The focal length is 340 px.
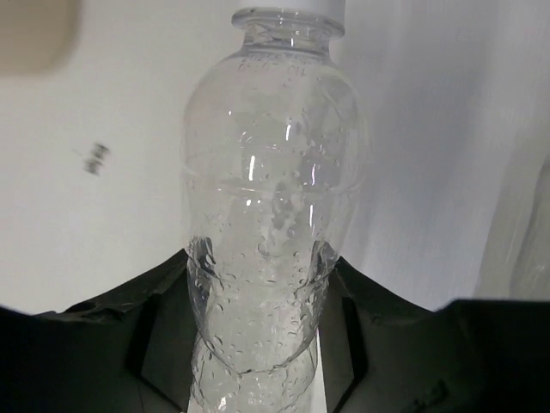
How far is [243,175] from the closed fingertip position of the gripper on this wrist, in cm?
11.4

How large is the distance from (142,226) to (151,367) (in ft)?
0.73

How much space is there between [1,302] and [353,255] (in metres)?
0.34

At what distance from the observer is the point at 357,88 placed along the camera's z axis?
0.760ft

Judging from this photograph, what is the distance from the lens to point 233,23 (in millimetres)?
247

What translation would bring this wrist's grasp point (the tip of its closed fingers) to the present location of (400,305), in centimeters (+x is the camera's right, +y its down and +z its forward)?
(3.5, 0.6, -7.1)

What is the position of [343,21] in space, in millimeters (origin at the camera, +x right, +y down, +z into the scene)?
(47, -129, 229)

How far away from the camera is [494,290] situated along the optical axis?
0.735 ft

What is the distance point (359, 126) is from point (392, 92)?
1.21 inches

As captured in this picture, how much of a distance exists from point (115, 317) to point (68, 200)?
284 mm

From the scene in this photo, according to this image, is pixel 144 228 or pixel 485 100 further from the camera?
pixel 144 228

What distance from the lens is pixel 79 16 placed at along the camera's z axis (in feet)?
0.91

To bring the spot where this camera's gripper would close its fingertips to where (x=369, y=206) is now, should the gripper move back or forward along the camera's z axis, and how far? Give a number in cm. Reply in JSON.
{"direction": "forward", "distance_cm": 8.9}

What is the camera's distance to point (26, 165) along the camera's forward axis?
30.6 cm

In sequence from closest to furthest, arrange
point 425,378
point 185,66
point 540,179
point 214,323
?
1. point 425,378
2. point 214,323
3. point 540,179
4. point 185,66

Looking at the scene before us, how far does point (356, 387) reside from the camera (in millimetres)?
71

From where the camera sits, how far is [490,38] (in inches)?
8.26

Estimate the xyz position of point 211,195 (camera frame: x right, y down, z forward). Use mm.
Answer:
(-49, -11, 262)

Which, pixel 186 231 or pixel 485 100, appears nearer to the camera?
pixel 485 100

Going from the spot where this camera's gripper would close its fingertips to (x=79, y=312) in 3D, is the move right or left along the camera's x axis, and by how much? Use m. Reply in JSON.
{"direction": "left", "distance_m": 0.034}

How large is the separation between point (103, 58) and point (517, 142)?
0.31 metres

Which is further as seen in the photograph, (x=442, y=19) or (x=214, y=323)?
(x=442, y=19)

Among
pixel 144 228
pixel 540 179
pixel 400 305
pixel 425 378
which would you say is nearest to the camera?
pixel 425 378

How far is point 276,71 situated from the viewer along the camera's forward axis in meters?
0.24

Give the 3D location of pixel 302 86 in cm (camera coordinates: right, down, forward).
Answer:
(1.9, -8.7, 23.9)

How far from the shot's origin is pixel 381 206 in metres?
0.24

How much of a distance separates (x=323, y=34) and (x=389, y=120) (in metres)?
0.07
